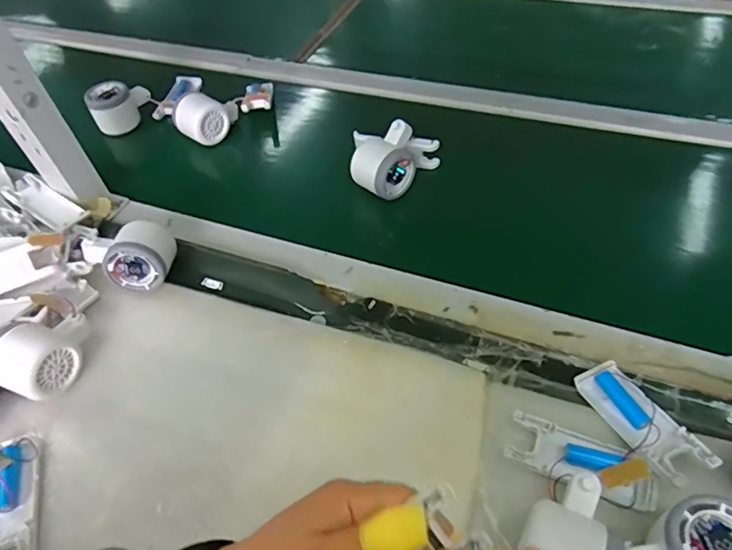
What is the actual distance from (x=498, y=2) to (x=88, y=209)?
0.75m

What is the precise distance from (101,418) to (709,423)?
0.49 m

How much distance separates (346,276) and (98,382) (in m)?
0.25

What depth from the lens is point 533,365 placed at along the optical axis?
454 mm

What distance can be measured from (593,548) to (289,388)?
0.824 ft

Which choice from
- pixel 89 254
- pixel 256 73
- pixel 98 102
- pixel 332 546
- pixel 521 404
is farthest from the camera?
pixel 256 73

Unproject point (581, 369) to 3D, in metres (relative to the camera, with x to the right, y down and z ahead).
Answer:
(0.182, 0.080, 0.442)

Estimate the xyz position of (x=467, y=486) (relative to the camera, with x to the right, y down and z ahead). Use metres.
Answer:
(0.075, 0.155, 0.385)

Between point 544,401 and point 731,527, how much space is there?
0.461 feet

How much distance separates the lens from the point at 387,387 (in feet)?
1.42

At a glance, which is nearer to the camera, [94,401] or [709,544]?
[709,544]

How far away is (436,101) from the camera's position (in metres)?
0.72

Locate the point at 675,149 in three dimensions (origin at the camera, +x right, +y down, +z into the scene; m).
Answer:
(0.369, -0.149, 0.625)

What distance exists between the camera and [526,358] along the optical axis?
0.46 meters

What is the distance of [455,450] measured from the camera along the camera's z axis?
1.303 feet

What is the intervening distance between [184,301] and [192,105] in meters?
0.29

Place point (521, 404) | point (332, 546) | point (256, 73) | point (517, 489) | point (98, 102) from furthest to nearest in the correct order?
point (256, 73)
point (98, 102)
point (521, 404)
point (517, 489)
point (332, 546)

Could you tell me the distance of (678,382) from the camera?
42.8 centimetres

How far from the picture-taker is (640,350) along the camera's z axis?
17.68 inches

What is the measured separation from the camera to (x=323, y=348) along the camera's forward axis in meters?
0.47

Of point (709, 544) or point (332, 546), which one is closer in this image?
point (332, 546)

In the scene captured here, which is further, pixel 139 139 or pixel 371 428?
pixel 139 139

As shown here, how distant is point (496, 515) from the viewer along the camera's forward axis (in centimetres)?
37.3
